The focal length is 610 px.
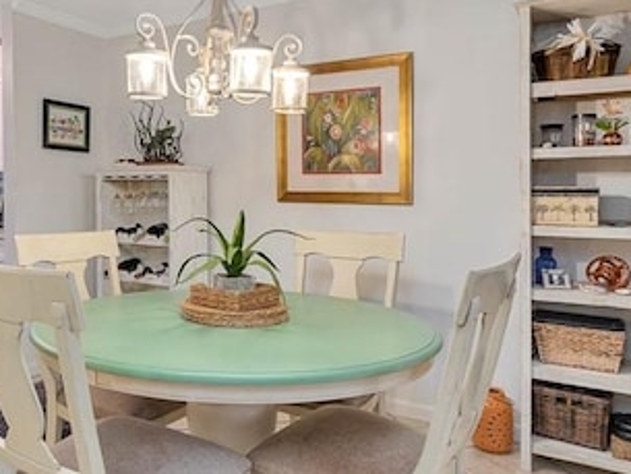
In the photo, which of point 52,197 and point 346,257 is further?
point 52,197

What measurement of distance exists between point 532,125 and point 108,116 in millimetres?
2645

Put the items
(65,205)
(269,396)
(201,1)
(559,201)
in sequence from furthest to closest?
(65,205) > (201,1) > (559,201) > (269,396)

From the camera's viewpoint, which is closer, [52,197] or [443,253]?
[443,253]

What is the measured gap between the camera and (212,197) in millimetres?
3699

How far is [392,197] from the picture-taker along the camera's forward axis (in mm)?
3190

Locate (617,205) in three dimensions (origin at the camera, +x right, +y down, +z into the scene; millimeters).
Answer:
(1243, -135, 2812)

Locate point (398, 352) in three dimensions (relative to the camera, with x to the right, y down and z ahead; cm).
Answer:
(19, 29, 157)

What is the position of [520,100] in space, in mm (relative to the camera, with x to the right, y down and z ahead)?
(814, -563, 2654)

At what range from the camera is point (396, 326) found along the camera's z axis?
74.3 inches

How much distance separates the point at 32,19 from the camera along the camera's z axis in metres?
3.49

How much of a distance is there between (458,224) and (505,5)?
1.02m

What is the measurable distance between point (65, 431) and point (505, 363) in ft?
6.70

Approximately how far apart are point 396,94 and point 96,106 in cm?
206

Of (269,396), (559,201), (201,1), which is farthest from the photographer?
(201,1)

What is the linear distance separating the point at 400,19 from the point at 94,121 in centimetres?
210

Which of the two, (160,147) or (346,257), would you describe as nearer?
(346,257)

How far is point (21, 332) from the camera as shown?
46.9 inches

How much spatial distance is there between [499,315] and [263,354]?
0.59 meters

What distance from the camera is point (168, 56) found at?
197cm

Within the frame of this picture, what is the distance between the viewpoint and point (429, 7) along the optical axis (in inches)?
121

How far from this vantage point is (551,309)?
9.36 ft

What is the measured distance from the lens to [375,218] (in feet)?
10.7
